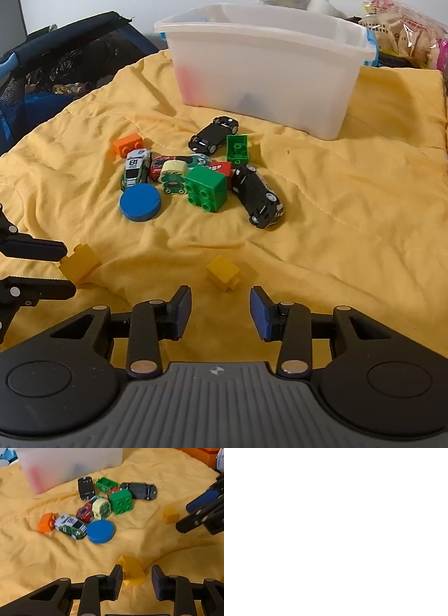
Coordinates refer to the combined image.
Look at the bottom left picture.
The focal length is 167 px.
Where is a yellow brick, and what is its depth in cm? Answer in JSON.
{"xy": [132, 571], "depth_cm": 16.8}
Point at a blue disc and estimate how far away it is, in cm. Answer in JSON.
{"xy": [101, 531], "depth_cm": 22.6}
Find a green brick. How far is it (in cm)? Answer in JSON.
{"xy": [121, 501], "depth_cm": 25.1}
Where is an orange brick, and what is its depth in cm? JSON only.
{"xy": [46, 522], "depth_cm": 22.7}
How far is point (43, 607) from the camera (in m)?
0.061
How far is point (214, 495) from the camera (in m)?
0.202
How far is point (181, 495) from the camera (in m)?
0.292
